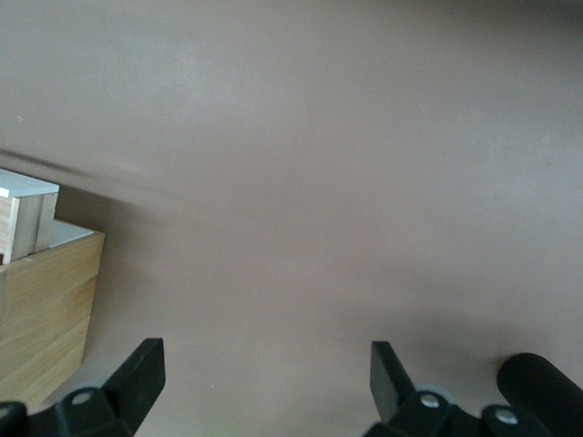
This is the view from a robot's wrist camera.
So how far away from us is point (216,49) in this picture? 518 mm
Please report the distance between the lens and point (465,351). 585 mm
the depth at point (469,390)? 596 mm
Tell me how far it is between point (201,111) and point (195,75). 54 mm
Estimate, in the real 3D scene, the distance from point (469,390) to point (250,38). 670 mm
